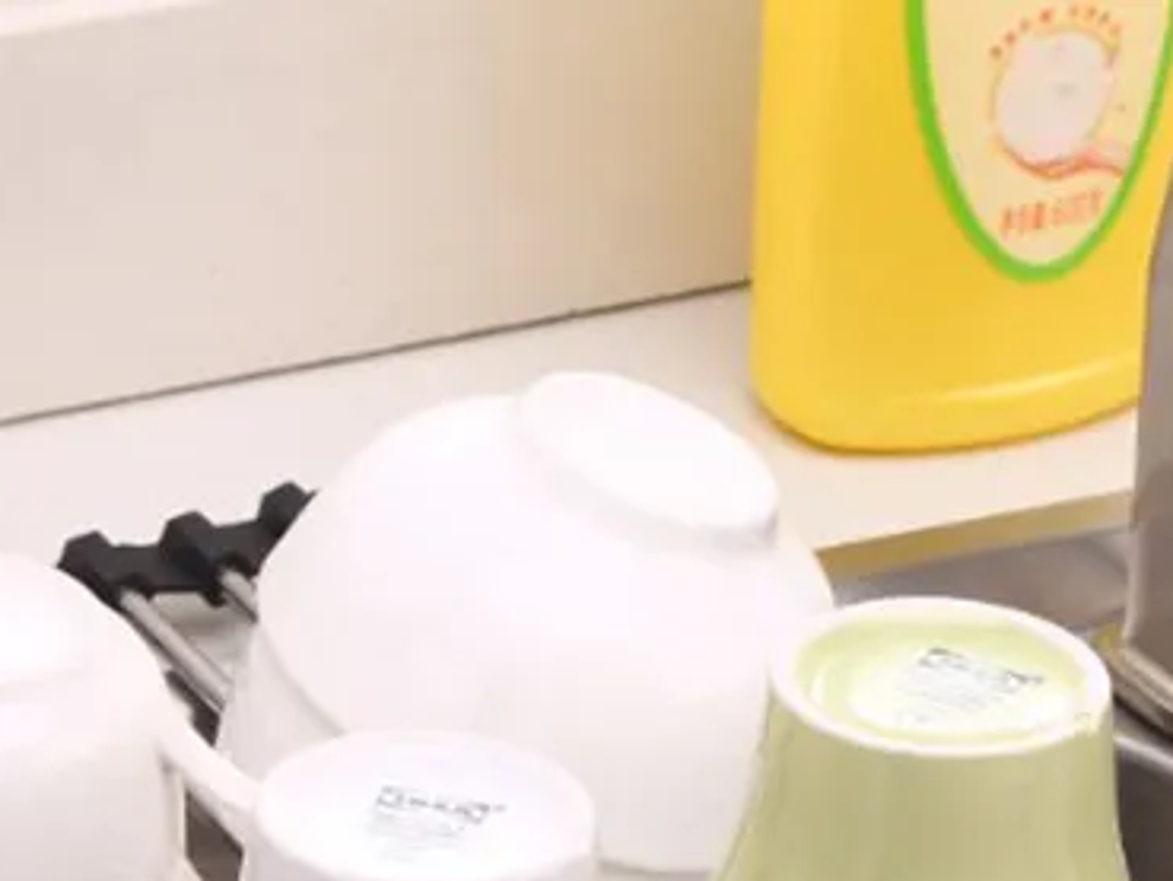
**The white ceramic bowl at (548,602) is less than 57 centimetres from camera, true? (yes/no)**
no

